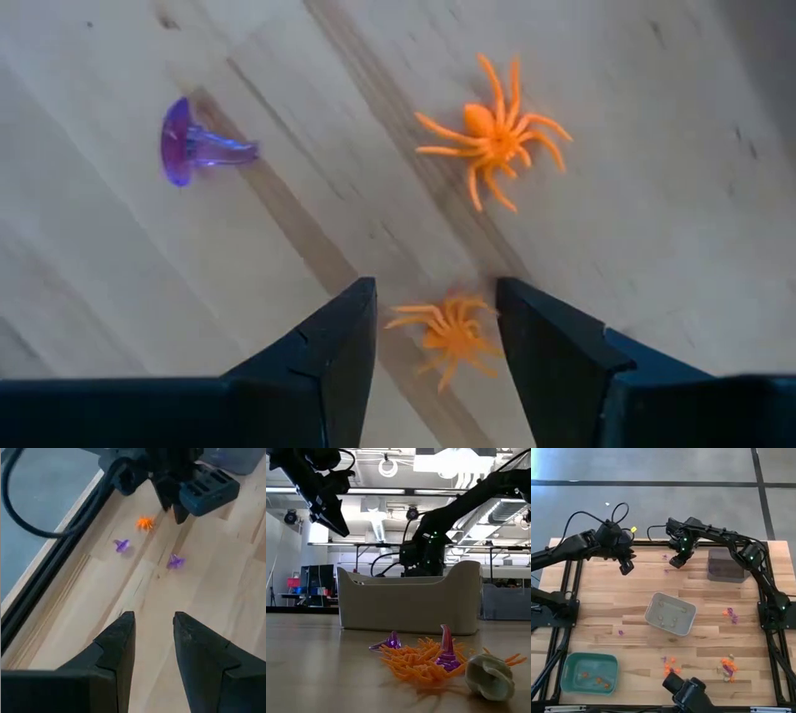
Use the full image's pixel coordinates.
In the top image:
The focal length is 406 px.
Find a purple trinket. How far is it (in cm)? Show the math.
Location: (194, 147)
Endpoints: (178, 186), (213, 131)
Apparent size = sqrt((213 - 178)**2 + (186 - 131)**2) = 65 px
Physical size ~ 1.8 cm
Distance = focal length * physical size / apparent size = 406 * 1.8 / 65 = 11.2 cm
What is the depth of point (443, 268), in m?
0.112
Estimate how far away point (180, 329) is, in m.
0.144
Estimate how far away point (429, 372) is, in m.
0.126
